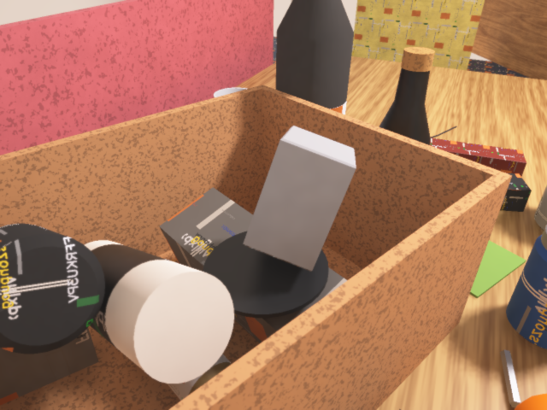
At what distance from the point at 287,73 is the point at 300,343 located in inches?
13.97

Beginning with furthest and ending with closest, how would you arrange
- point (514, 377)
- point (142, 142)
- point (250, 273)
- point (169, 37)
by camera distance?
point (169, 37) → point (142, 142) → point (514, 377) → point (250, 273)

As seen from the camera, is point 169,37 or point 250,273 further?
point 169,37

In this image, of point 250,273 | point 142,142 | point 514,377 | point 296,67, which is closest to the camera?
point 250,273

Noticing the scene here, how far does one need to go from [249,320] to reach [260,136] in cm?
25.4

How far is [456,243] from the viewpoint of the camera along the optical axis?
1.053 ft

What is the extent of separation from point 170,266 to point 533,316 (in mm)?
344

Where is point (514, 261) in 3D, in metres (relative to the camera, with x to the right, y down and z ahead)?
(0.285, 0.067, 0.517)

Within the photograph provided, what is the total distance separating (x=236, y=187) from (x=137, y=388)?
268 millimetres

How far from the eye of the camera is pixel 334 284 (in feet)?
1.146

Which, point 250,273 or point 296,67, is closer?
point 250,273

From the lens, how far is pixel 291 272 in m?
0.347

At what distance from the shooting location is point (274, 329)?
0.331 metres

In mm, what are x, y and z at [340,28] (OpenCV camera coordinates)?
(72, -189, 467)

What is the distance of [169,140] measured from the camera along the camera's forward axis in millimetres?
459

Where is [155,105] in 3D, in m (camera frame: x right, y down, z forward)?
(-0.252, -0.212, 0.926)

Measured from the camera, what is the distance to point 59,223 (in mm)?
412

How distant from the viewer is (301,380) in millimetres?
230

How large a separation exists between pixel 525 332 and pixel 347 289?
27.9 cm

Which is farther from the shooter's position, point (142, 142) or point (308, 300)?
point (142, 142)

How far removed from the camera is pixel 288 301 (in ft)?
1.058

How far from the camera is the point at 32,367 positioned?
0.353m

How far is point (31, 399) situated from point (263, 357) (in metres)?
0.269
